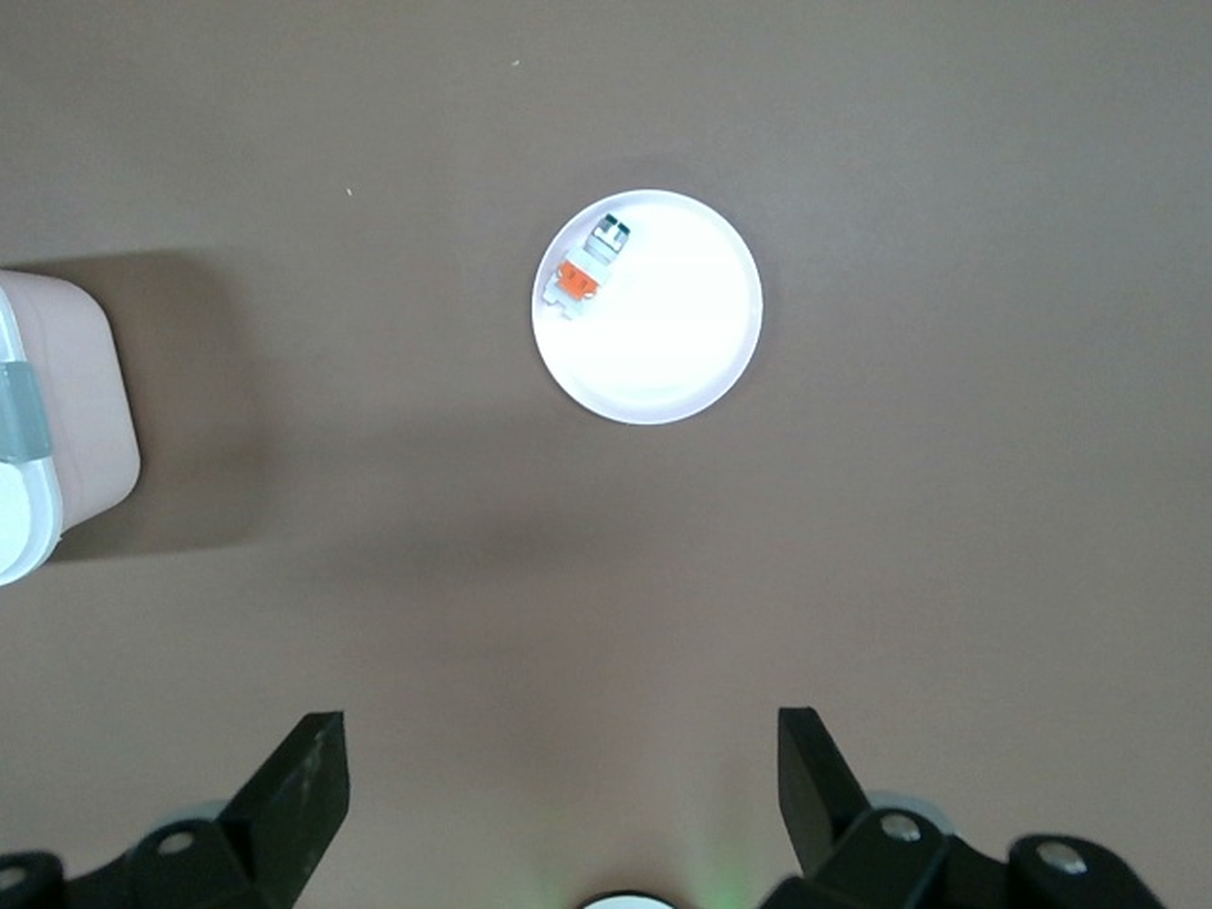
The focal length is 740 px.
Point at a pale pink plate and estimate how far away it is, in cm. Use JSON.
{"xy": [671, 320], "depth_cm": 60.2}
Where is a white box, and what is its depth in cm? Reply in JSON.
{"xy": [59, 427], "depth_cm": 52.1}
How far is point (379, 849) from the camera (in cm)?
71.0
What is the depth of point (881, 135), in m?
0.572
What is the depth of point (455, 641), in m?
0.664
